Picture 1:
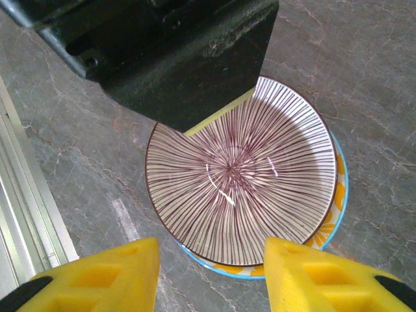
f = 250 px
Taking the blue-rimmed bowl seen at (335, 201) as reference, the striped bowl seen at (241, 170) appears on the left side in the photo.
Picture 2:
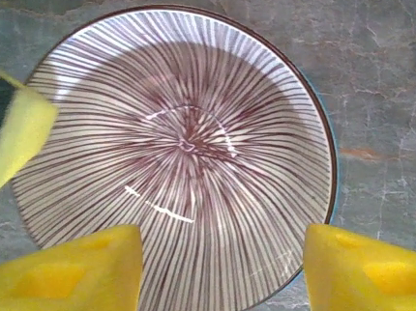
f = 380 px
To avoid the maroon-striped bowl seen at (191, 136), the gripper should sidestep right.
